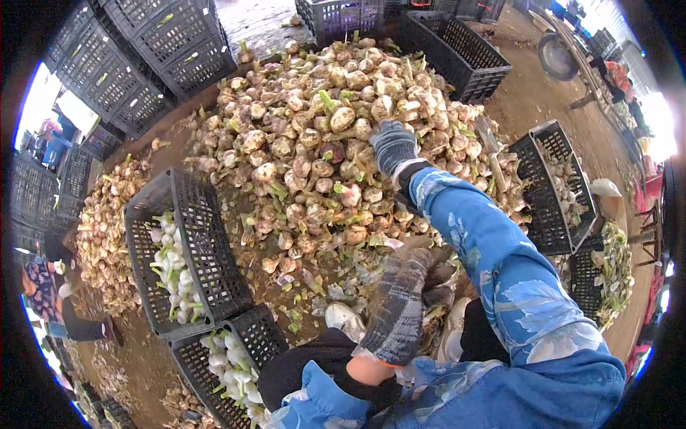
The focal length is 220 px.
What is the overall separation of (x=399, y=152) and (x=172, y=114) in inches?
41.77

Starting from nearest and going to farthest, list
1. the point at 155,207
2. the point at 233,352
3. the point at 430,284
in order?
the point at 430,284, the point at 233,352, the point at 155,207

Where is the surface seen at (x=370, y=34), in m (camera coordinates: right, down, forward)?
(0.110, -0.769, 0.752)

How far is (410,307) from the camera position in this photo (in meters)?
0.171

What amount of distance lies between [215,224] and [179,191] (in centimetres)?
17.9

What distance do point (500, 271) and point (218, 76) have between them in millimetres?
1054

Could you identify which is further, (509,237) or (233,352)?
(233,352)

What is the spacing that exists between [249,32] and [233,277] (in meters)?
1.216

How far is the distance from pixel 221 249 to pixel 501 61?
1.286 metres

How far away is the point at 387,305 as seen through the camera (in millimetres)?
180

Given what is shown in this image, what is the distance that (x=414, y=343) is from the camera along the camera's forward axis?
0.173m

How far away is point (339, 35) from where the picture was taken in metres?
0.696

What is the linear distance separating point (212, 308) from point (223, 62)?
2.870 ft

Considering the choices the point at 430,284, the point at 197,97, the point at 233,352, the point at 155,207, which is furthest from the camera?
the point at 197,97

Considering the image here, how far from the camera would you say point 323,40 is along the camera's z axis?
26.83 inches

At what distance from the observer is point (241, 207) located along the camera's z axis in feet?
2.172

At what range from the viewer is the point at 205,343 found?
0.496 m

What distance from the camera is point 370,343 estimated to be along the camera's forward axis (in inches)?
6.81

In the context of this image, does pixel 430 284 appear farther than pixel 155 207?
No

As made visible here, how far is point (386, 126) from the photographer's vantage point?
1.352 feet

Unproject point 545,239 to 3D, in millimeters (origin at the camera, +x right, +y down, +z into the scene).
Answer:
(821, 132, 607)

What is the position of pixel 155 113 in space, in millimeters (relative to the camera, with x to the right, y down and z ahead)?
(-910, -444, 674)
